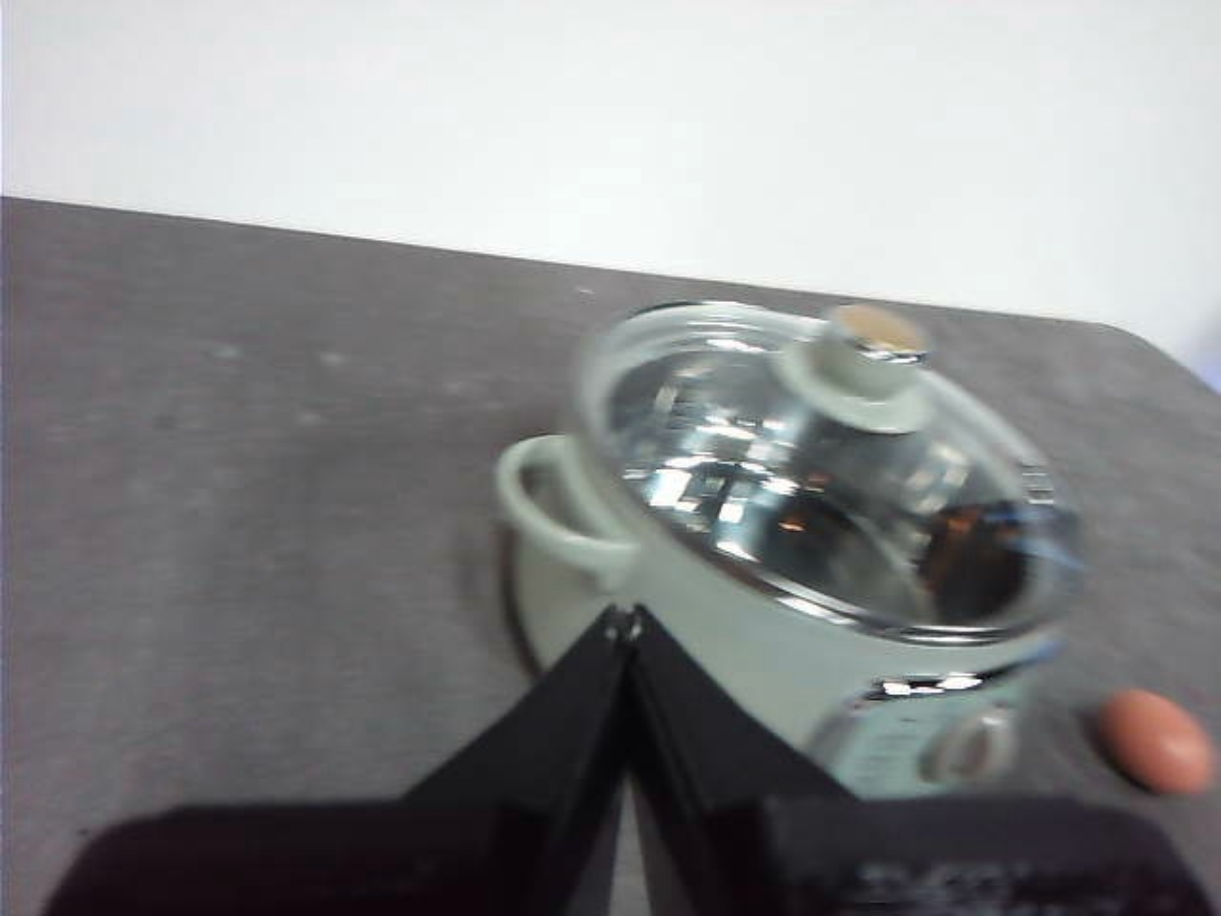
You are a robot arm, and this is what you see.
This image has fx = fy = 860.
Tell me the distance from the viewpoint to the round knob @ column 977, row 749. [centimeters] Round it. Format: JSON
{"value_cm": 32}
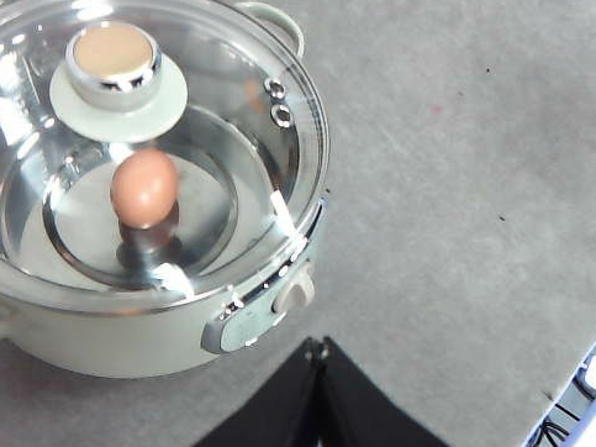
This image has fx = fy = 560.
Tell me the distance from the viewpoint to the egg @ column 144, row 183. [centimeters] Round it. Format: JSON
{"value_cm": 36}
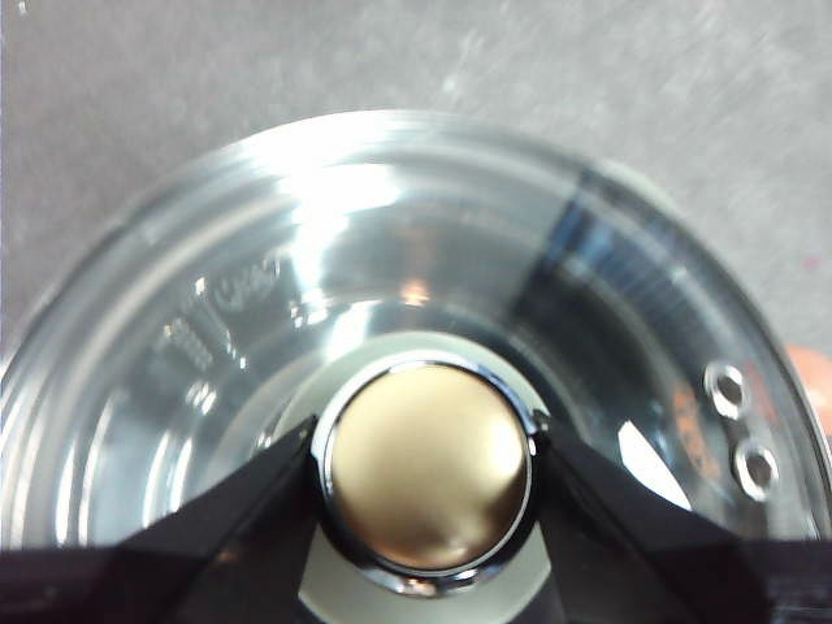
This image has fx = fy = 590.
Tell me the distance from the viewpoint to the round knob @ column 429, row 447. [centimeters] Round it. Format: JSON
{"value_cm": 10}
